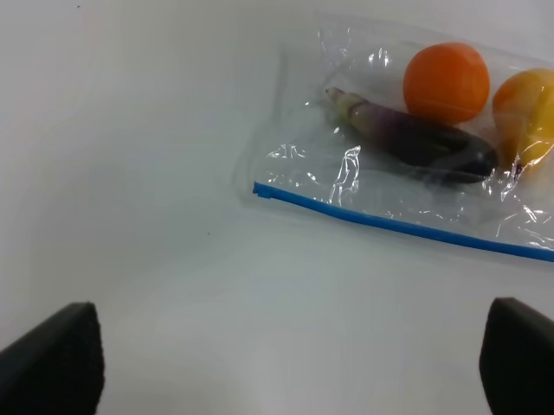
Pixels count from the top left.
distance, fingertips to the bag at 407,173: 355 millimetres.
